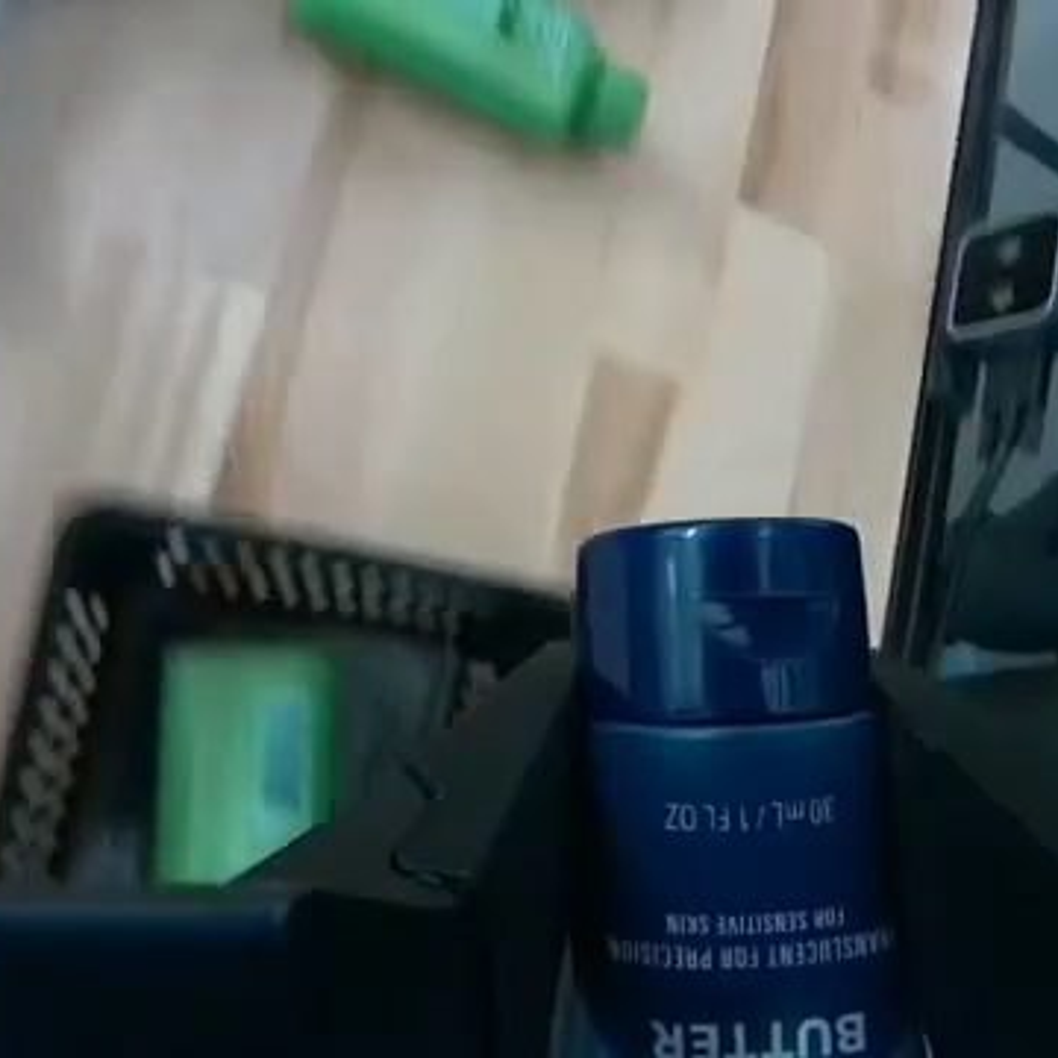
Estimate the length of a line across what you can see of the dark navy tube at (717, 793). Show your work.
Physical span: about 2.5 cm
Edges: (598, 802), (880, 782)
Span in the image = sqrt((880 - 598)^2 + (802 - 782)^2) = 283 px
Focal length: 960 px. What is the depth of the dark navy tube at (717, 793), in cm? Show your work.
Depth = focal length * physical span / span in the image = 960 * 2.5 / 283 = 8.5 cm
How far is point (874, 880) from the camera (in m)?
0.083
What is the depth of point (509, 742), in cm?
7.9
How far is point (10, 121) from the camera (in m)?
0.229
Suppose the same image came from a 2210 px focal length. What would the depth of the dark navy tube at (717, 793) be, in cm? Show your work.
Depth = focal length * physical span / span in the image = 2210 * 2.5 / 283 = 19.5 cm
